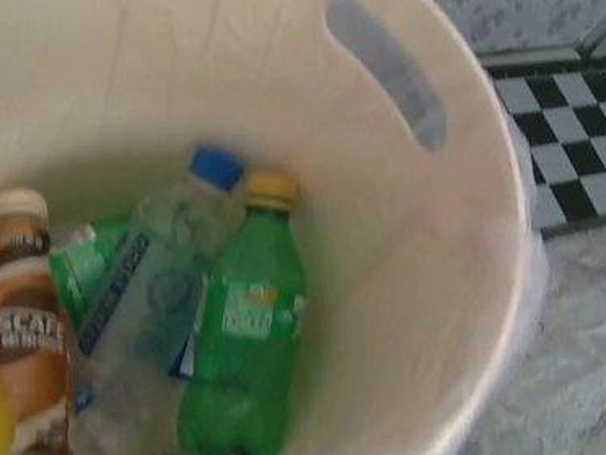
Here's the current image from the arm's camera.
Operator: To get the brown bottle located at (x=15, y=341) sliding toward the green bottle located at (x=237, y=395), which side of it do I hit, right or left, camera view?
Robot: Left
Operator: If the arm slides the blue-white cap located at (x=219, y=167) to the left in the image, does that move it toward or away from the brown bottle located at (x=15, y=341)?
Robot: Toward
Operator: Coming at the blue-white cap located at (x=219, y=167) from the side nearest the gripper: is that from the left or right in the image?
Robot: Right
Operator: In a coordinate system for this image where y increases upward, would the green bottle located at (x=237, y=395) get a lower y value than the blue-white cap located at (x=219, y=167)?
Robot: Yes
